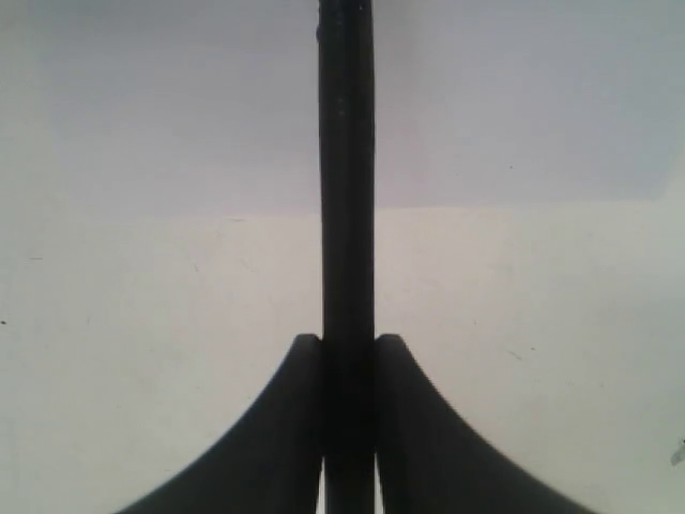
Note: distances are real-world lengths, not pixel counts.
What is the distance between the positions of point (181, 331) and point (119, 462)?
7.3 cm

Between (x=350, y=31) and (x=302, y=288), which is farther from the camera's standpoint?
(x=302, y=288)

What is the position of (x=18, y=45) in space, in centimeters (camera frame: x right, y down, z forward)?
(-9.3, -5.4, 15.3)

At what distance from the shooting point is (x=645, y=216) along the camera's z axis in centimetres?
19.9

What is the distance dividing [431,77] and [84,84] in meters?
0.11

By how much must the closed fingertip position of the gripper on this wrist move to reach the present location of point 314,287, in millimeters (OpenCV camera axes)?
(-12, -11, 79)

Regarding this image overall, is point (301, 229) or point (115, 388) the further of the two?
point (115, 388)

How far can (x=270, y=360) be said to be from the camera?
0.695ft

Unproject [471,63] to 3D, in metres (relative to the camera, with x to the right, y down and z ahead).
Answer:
(0.041, -0.053, 0.167)

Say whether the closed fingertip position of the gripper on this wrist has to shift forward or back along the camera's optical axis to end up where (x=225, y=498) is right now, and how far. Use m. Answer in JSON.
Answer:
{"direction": "back", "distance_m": 0.058}

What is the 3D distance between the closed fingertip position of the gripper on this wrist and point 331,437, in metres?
0.02

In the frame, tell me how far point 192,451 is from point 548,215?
0.575 ft

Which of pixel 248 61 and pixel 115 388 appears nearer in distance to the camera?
pixel 248 61

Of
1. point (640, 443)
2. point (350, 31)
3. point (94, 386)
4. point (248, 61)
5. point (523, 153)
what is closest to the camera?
point (350, 31)

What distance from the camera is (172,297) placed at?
19.5 cm

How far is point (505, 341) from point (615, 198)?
0.07 meters

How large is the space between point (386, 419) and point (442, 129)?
0.11 meters

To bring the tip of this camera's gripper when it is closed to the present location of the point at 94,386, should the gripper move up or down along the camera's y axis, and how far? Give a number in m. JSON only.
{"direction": "down", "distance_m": 0.028}

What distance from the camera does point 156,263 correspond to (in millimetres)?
188

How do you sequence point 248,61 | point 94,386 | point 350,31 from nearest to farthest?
point 350,31, point 248,61, point 94,386

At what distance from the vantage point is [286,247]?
190mm

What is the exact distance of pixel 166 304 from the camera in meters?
0.20

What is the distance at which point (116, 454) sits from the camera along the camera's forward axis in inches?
8.82

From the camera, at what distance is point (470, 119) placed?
0.17 meters

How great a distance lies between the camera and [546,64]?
6.68 inches

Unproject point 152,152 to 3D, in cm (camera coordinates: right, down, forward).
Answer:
(-6.1, -2.6, 17.0)

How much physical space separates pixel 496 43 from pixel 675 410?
0.647ft
